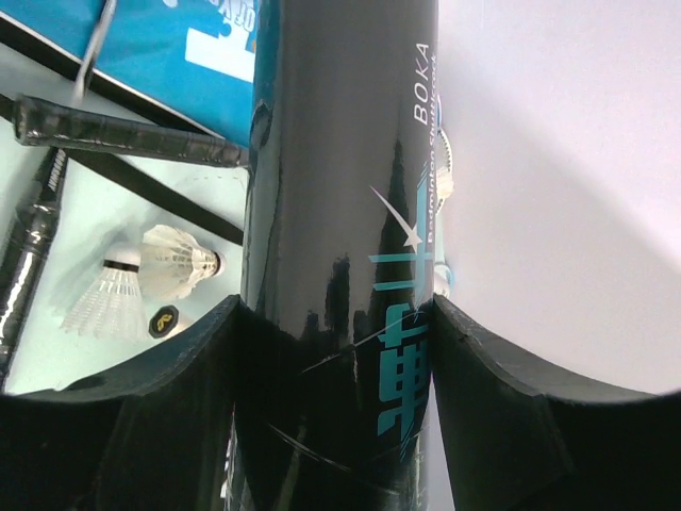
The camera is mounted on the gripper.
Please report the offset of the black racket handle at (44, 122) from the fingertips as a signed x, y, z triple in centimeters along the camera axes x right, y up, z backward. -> -18.0, 10.0, -10.0
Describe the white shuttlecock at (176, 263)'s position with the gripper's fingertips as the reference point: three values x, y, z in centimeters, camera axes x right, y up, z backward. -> -14.6, 1.3, -21.5
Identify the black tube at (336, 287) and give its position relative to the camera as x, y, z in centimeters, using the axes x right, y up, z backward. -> -0.2, -0.8, -11.4
